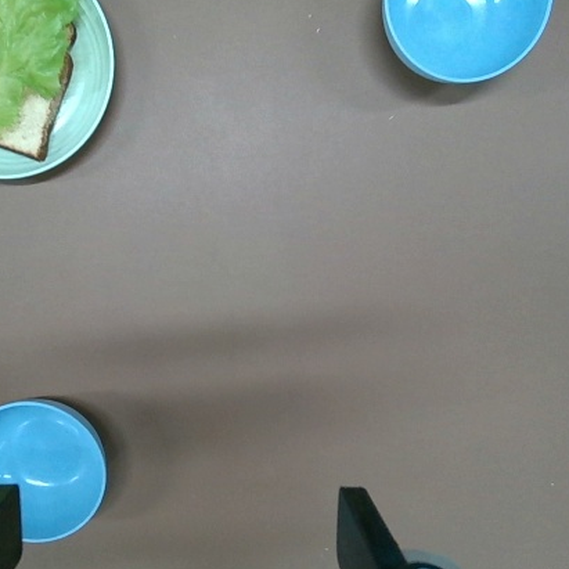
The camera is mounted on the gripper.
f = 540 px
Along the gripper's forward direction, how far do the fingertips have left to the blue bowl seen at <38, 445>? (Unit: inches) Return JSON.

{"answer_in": 13.9}

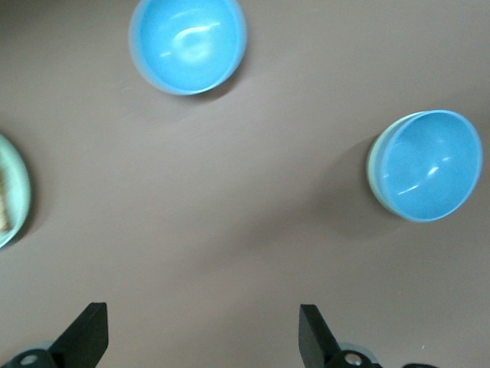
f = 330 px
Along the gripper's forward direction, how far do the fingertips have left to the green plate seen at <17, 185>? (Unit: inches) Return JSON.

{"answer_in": 12.5}

